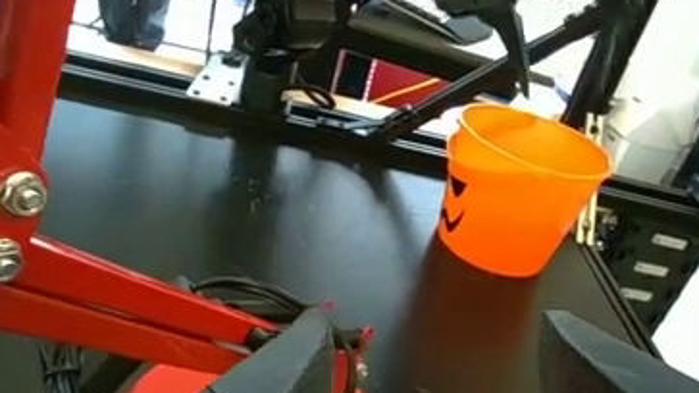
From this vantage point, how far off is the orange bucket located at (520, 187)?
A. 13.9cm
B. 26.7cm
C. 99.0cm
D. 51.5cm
D
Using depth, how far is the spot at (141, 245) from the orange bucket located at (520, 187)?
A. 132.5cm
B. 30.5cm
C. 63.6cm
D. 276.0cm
B
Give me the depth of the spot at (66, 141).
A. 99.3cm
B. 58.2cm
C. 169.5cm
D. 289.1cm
B
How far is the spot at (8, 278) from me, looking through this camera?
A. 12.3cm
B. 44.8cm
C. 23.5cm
A
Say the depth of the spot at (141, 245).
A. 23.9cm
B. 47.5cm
B
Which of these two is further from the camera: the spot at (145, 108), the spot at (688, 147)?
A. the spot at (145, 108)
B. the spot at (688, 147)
B
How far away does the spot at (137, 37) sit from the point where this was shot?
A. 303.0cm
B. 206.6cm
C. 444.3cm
A
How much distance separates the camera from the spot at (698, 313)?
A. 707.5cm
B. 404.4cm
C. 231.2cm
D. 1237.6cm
C
